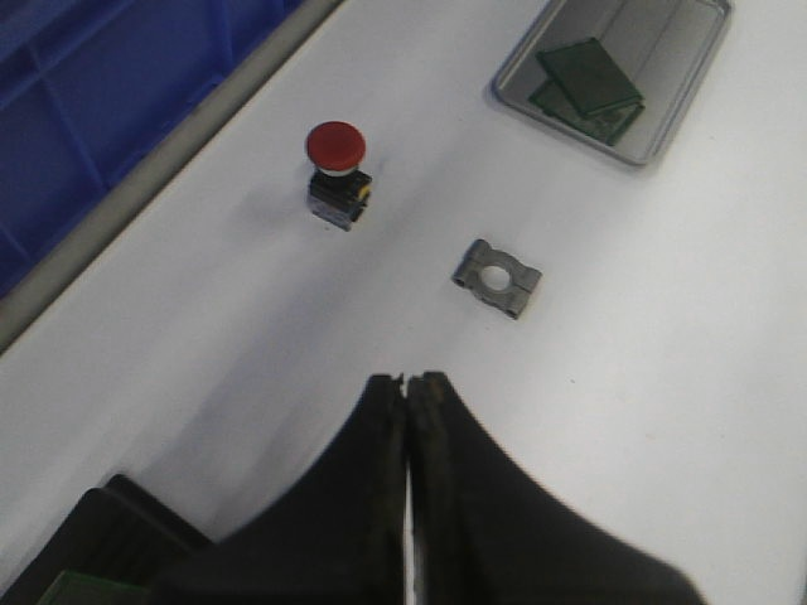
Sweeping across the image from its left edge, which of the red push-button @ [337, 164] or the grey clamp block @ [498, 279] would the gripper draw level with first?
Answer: the red push-button
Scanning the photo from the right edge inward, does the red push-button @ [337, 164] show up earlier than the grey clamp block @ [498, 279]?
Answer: no
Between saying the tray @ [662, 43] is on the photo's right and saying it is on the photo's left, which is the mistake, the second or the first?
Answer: the second
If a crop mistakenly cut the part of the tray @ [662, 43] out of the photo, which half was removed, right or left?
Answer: right
